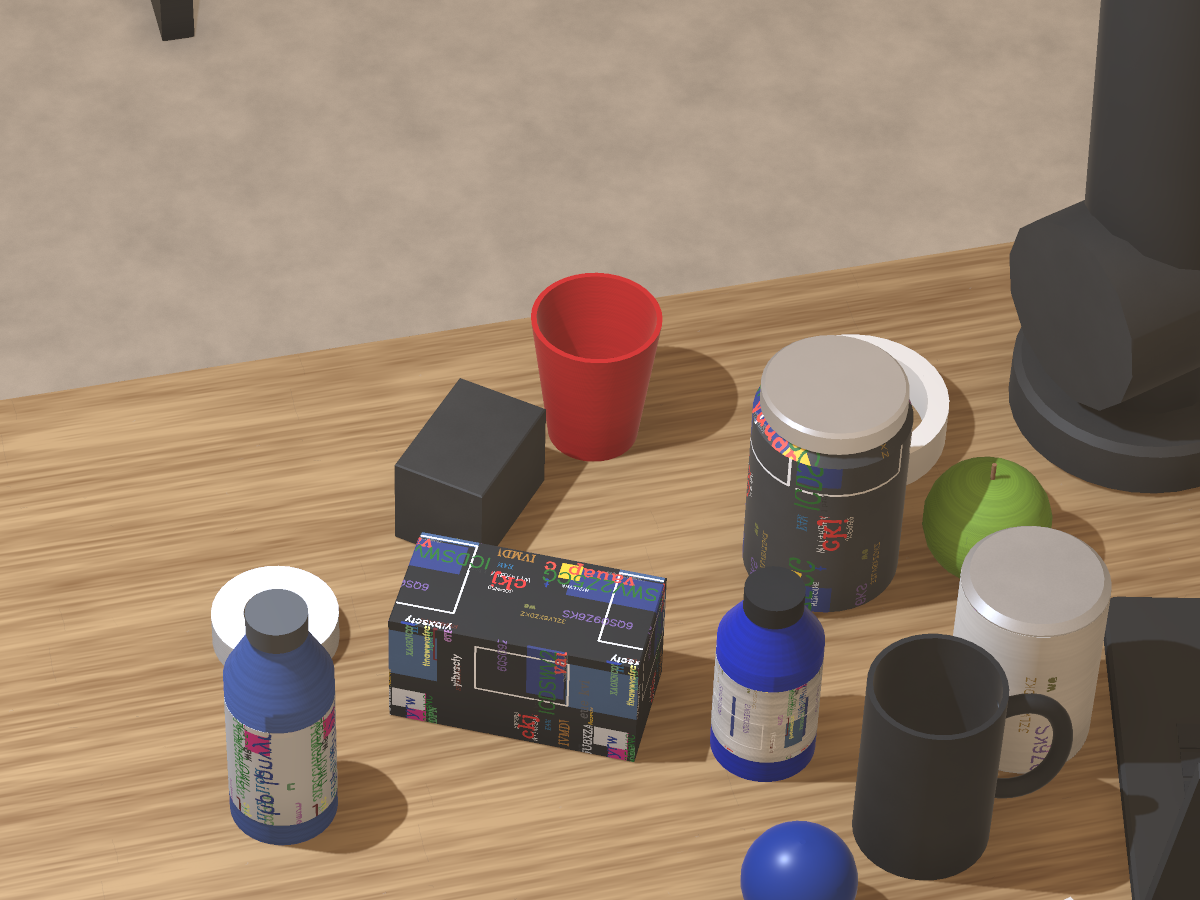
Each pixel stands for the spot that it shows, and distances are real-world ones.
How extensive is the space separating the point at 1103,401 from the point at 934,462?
0.104 m

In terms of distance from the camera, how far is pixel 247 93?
397.4 centimetres

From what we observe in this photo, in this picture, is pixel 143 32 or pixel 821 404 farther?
pixel 143 32

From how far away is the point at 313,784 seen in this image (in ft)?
6.878

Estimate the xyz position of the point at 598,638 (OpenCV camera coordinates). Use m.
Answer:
(-0.001, 0.093, 2.126)

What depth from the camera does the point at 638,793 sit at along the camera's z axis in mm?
2150

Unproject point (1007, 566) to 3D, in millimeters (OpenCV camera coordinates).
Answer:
(200, 57, 2115)

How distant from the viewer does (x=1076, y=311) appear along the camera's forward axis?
2256 mm

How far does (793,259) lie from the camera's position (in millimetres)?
3834

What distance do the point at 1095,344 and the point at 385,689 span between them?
0.412 metres

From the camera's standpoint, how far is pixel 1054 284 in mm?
2266

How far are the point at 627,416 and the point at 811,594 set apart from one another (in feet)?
0.489

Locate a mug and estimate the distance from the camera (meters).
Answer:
[940, 755], 2.049 meters

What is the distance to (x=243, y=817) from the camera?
2117 mm

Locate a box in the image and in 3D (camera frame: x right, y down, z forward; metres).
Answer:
[526, 646], at (-0.036, 0.097, 2.122)

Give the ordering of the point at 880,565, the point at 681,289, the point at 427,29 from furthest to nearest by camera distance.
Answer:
1. the point at 427,29
2. the point at 681,289
3. the point at 880,565

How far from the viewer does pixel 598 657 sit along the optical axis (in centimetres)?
211.7

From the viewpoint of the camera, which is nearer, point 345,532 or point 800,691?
point 800,691

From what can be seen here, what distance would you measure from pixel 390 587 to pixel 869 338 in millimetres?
308
